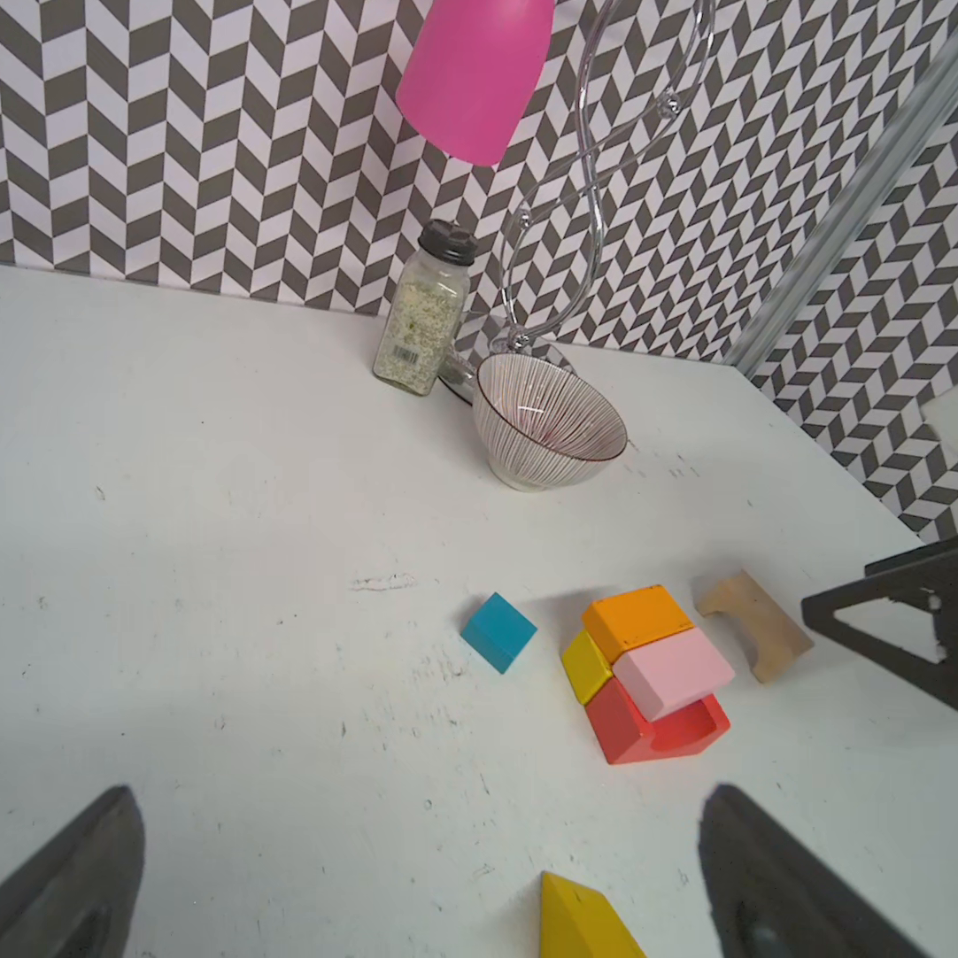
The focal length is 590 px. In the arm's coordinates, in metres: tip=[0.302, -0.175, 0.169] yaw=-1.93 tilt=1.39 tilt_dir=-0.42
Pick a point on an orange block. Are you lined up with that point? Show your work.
Orange block: at (642, 616)
Going straight down, the gripper lands: below the image
Offset right in the image ~ 0.166 m
Offset up in the image ~ 0.165 m
Image right, in the arm's axes = (cos(yaw), sin(yaw)) = (cos(-1.93), sin(-1.93)) = (-0.352, -0.936)
Image up, in the arm's axes = (-sin(yaw), cos(yaw)) = (0.936, -0.352)
Move = offset right * image right + offset up * image up = 0.166 * (-0.352, -0.936) + 0.165 * (0.936, -0.352) = (0.096, -0.213) m
Target = tip + move = (0.302, -0.175) + (0.096, -0.213) = (0.398, -0.388) m
Length of the move = sqrt(0.096**2 + (-0.213)**2) = 0.234 m
Lined up (within 0.02 m)? 0.234 >= 0.02, so no
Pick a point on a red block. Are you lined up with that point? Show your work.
Red block: at (630, 738)
Going straight down, the gripper lands: below the image
Offset right in the image ~ 0.155 m
Offset up in the image ~ 0.111 m
Image right, in the arm's axes = (cos(yaw), sin(yaw)) = (cos(-1.93), sin(-1.93)) = (-0.352, -0.936)
Image up, in the arm's axes = (-sin(yaw), cos(yaw)) = (0.936, -0.352)
Move = offset right * image right + offset up * image up = 0.155 * (-0.352, -0.936) + 0.111 * (0.936, -0.352) = (0.049, -0.184) m
Target = tip + move = (0.302, -0.175) + (0.049, -0.184) = (0.351, -0.359) m
Length of the move = sqrt(0.049**2 + (-0.184)**2) = 0.190 m
Lined up (within 0.02 m)? 0.190 >= 0.02, so no
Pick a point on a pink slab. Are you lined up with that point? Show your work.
Pink slab: at (672, 672)
Going straight down, the gripper lands: below the image
Offset right in the image ~ 0.171 m
Offset up in the image ~ 0.134 m
Image right, in the arm's axes = (cos(yaw), sin(yaw)) = (cos(-1.93), sin(-1.93)) = (-0.352, -0.936)
Image up, in the arm's axes = (-sin(yaw), cos(yaw)) = (0.936, -0.352)
Move = offset right * image right + offset up * image up = 0.171 * (-0.352, -0.936) + 0.134 * (0.936, -0.352) = (0.065, -0.207) m
Target = tip + move = (0.302, -0.175) + (0.065, -0.207) = (0.367, -0.382) m
Length of the move = sqrt(0.065**2 + (-0.207)**2) = 0.217 m
Lined up (within 0.02 m)? 0.217 >= 0.02, so no
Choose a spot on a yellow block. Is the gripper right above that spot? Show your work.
Yellow block: at (589, 923)
Going straight down, the gripper lands: below the image
Offset right in the image ~ 0.110 m
Offset up in the image ~ 0.035 m
Image right, in the arm's axes = (cos(yaw), sin(yaw)) = (cos(-1.93), sin(-1.93)) = (-0.352, -0.936)
Image up, in the arm's axes = (-sin(yaw), cos(yaw)) = (0.936, -0.352)
Move = offset right * image right + offset up * image up = 0.110 * (-0.352, -0.936) + 0.035 * (0.936, -0.352) = (-0.006, -0.115) m
Target = tip + move = (0.302, -0.175) + (-0.006, -0.115) = (0.296, -0.290) m
Length of the move = sqrt((-0.006)**2 + (-0.115)**2) = 0.115 m
Lined up (within 0.02 m)? 0.115 >= 0.02, so no
